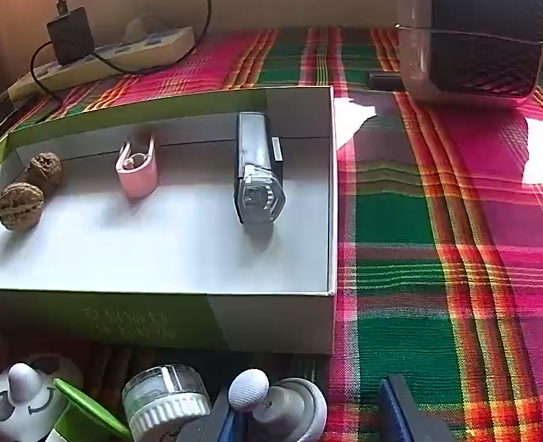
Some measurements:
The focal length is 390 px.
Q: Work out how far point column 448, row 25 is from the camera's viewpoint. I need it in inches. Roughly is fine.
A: Somewhere near 9 inches.
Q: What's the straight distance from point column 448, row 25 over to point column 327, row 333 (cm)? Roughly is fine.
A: My estimate is 22 centimetres.
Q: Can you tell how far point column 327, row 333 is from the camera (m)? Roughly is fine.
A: Point column 327, row 333 sits about 0.12 metres away.
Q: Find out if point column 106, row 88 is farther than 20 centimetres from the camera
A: yes
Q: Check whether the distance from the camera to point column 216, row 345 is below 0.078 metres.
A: no
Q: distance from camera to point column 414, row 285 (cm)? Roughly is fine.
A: That's 15 centimetres.
